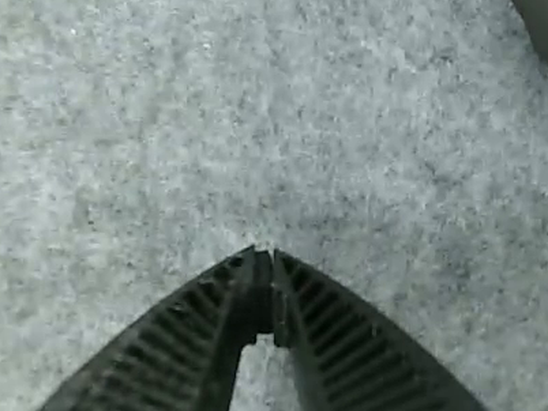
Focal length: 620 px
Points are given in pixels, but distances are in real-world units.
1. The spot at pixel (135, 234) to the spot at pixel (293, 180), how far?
3.8 cm
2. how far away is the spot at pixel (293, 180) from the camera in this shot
14.3 cm
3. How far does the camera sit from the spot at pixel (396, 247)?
14.1 cm
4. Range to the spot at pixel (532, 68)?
14.3 cm
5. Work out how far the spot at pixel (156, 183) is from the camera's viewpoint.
14.4 cm
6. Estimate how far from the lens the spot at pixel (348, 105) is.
14.3 cm
